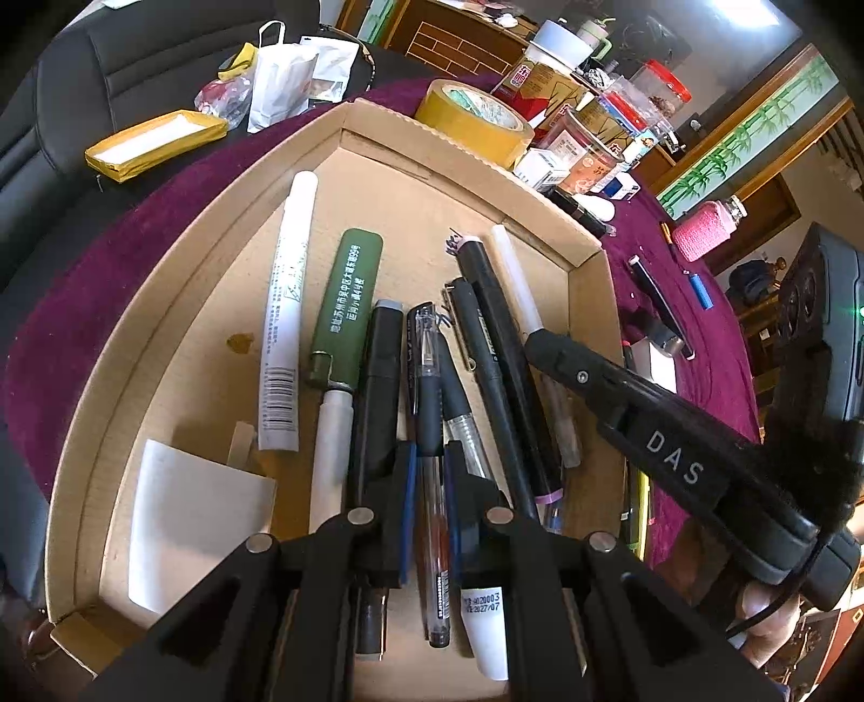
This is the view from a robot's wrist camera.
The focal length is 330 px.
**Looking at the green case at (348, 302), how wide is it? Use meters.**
approximately 0.021 m

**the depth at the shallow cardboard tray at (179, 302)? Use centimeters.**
approximately 9.9 cm

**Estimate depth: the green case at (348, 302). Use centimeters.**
approximately 13.2 cm

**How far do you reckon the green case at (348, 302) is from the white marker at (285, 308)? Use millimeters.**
approximately 26 mm

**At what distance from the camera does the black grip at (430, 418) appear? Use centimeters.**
approximately 12.8 cm

